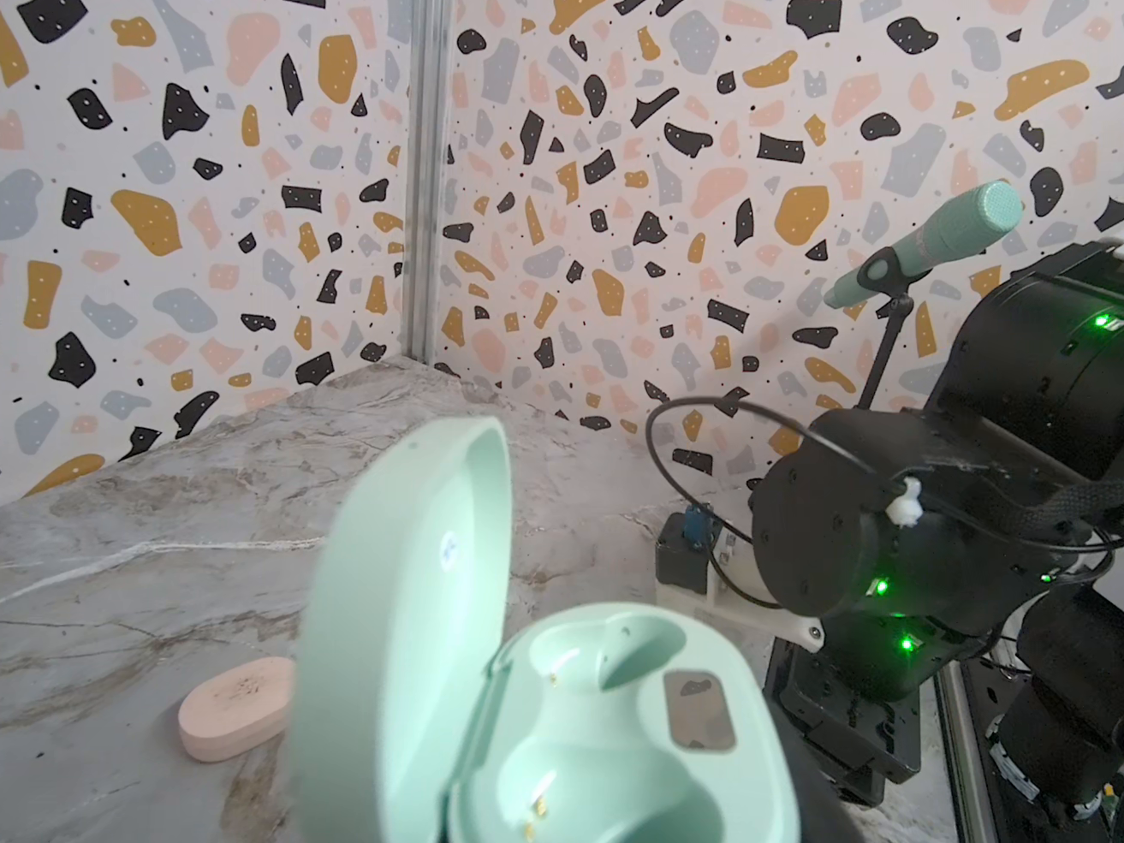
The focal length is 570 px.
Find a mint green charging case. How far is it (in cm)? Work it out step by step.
Location: (520, 714)
Endpoints: (297, 659), (743, 659)
Apparent size = 743 - 297 = 446 px
Real size ≈ 6.0 cm
Depth = focal length · real size / apparent size = 570 · 6.0 / 446 = 7.7 cm
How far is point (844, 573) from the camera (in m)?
0.193
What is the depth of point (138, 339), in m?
0.520
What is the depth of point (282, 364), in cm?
67.0
